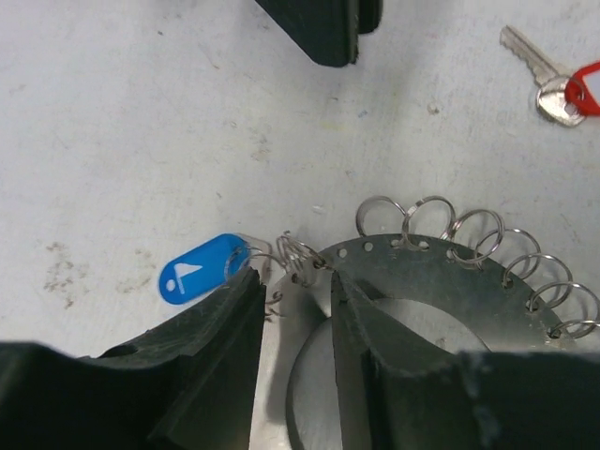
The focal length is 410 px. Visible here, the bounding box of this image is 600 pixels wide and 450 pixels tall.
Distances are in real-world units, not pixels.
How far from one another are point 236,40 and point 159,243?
11.3 centimetres

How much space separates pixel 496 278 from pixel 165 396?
137mm

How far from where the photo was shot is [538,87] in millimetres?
167

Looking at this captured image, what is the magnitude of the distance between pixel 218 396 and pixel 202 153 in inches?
5.65

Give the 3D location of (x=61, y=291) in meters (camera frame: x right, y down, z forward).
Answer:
(-0.127, 0.035, 0.216)

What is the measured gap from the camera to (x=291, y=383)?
171 millimetres

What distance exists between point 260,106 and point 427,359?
163mm

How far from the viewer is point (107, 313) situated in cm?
20.5

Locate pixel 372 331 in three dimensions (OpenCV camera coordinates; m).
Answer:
(0.015, 0.023, 0.085)

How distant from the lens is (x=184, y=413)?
6.5 cm

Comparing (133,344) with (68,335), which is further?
(68,335)

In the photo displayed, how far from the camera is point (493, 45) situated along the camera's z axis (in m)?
0.176

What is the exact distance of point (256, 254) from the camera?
187 mm

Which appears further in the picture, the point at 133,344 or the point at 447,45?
the point at 447,45

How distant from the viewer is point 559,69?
16.4 cm

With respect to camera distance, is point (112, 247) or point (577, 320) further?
point (112, 247)

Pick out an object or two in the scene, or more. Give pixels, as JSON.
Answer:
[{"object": "keyring", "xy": [474, 261]}]

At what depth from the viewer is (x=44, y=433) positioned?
38 mm
